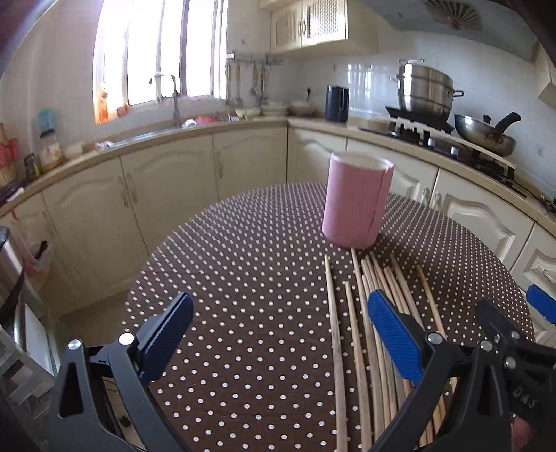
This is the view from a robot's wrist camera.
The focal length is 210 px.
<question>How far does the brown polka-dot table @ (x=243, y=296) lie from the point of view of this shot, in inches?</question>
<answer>8.1 in</answer>
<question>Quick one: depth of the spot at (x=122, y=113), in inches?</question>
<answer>36.7 in</answer>
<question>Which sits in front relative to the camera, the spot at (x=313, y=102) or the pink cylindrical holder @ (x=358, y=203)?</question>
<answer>the pink cylindrical holder @ (x=358, y=203)</answer>
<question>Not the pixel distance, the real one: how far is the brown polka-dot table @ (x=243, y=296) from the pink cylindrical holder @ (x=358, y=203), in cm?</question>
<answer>16.8 cm</answer>
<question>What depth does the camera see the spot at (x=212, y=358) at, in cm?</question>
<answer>14.7 cm</answer>
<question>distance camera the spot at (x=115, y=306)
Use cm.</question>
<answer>81.7 cm</answer>
